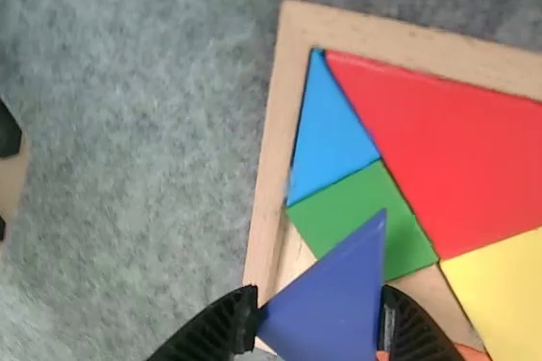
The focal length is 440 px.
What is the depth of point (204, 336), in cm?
10.2
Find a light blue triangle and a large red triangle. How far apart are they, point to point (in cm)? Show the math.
Light blue triangle: at (333, 146), depth: about 13.1 cm
Large red triangle: at (487, 165), depth: about 12.2 cm
Gap across the image: about 4.3 cm
Depth gap = 13.1 - 12.2 = 0.9 cm
Distance = sqrt(gap across the image^2 + depth gap^2) = sqrt(4.3^2 + 0.9^2) = 4.4 cm
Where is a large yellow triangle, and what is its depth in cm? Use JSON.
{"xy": [534, 290], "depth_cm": 13.6}
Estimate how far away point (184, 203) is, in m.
0.16
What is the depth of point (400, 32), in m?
0.11
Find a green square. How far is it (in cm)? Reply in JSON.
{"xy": [332, 213], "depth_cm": 14.1}
